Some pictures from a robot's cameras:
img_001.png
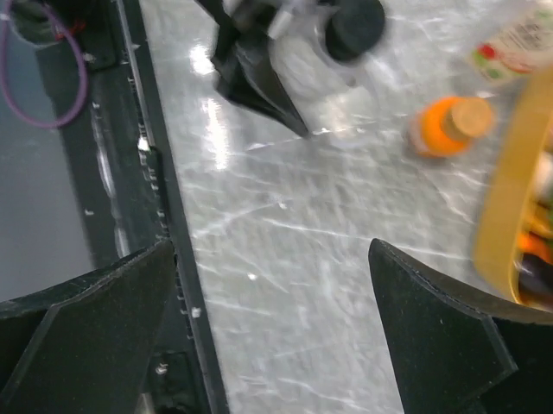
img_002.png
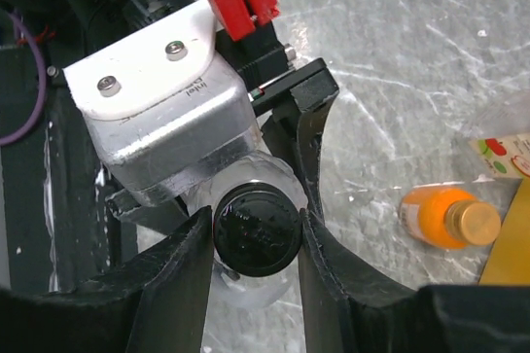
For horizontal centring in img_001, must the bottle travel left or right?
left
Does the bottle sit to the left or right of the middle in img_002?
right
